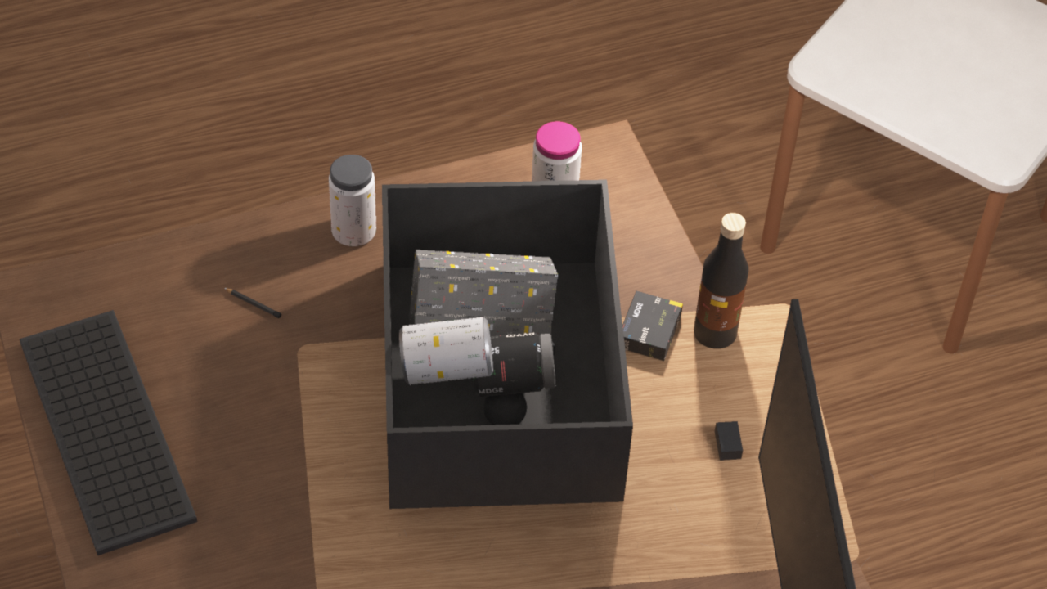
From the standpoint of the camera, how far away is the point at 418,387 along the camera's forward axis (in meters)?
2.828

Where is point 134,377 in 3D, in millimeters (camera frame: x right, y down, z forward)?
(-513, 110, 2811)

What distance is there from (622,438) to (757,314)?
15.69 inches

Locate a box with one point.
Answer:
(484, 290)

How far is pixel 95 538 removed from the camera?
2656 millimetres

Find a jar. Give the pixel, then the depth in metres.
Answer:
[519, 365], 2.704 metres

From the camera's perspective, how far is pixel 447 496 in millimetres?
2698

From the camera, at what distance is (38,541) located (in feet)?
11.386

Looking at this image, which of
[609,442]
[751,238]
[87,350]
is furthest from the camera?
[751,238]

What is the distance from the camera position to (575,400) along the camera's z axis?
9.262ft

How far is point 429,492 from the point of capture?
105.83 inches

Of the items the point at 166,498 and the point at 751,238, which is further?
the point at 751,238

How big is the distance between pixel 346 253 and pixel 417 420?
0.303 metres

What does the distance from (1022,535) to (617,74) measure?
4.016 feet

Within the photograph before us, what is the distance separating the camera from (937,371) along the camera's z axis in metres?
3.742

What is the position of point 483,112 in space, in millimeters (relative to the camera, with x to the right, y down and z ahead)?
(-76, -350, 4094)

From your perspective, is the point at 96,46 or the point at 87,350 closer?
the point at 87,350

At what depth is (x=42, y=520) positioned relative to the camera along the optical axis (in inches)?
137.63

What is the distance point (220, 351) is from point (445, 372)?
0.375 metres
